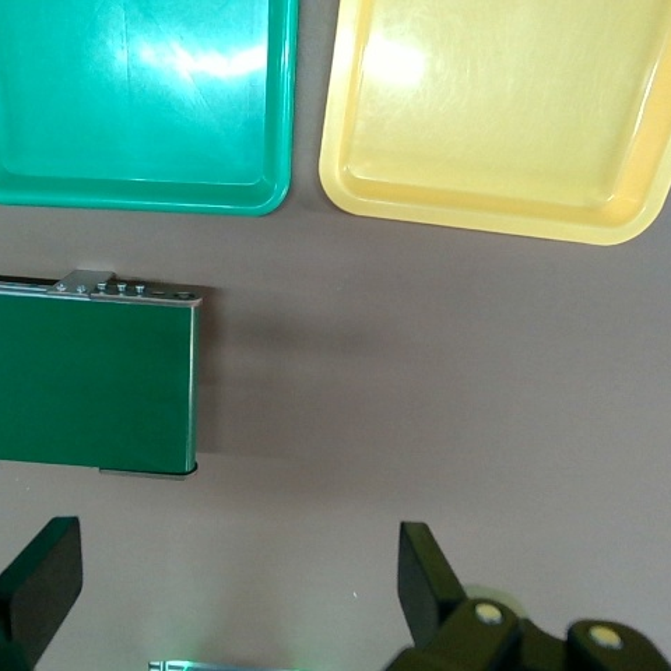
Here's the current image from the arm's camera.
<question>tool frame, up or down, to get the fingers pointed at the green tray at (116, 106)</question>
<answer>up</answer>
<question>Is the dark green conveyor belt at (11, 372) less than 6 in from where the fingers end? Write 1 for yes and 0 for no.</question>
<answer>0</answer>
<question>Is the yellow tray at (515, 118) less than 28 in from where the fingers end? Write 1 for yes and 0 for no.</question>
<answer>1</answer>
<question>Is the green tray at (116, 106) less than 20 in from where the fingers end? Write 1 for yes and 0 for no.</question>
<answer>1</answer>
